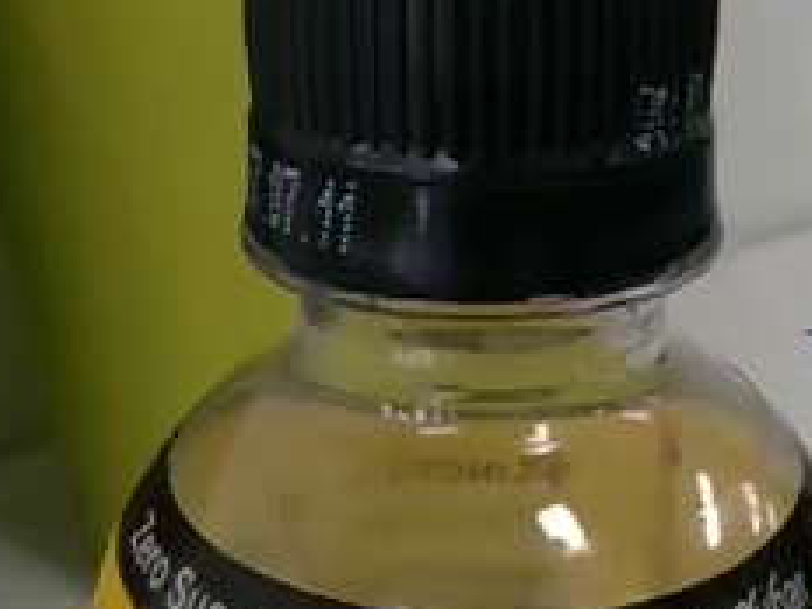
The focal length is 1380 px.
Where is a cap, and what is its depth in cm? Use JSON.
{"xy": [414, 85], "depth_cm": 8.0}
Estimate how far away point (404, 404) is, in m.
0.092
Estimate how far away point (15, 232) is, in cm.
32.8
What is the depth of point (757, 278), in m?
0.599
